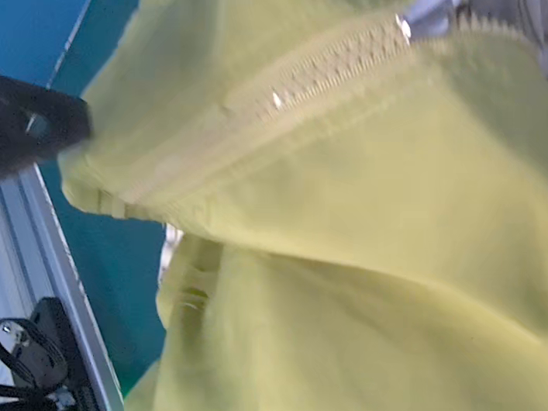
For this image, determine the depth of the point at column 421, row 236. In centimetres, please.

13.0

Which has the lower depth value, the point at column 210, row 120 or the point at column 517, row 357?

point at column 517, row 357

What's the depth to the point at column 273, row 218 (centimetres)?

15.7

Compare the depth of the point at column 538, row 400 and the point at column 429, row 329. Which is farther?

point at column 429, row 329

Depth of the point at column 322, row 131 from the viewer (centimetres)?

14.2

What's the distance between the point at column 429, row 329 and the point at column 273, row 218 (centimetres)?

5.4

